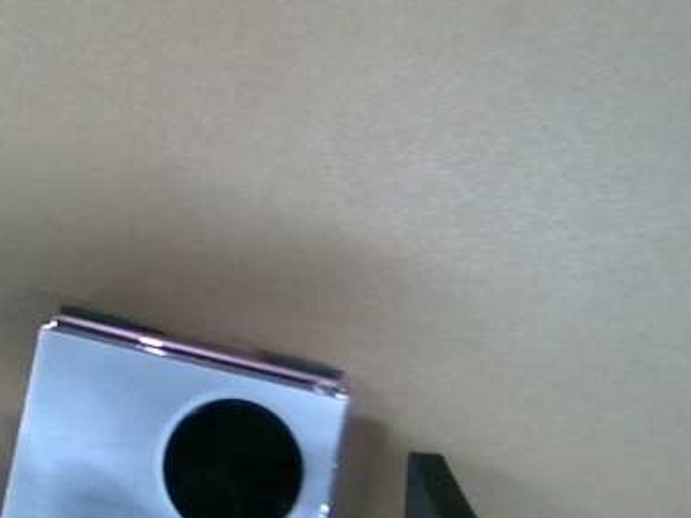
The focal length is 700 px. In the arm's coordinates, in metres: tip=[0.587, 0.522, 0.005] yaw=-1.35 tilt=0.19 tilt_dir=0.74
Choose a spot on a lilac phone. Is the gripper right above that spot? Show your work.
Lilac phone: at (161, 500)
Where the gripper would land: (207, 468)
Error right in the image ~ -0.010 m
Error up in the image ~ -0.006 m
Image right, in the arm's axes = (cos(yaw), sin(yaw)) = (cos(-1.35), sin(-1.35)) = (0.219, -0.976)
Image up, in the arm's axes = (-sin(yaw), cos(yaw)) = (0.976, 0.219)
Move = error right * image right + error up * image up = -0.010 * (0.219, -0.976) + (-0.006) * (0.976, 0.219) = (-0.008, 0.008) m
Goal = tip + move = (0.587, 0.522) + (-0.008, 0.008) = (0.579, 0.530) m
Distance to move = sqrt((-0.008)**2 + 0.008**2) = 0.011 m
Lined up (within 0.02 m)? 0.011 < 0.02, so yes
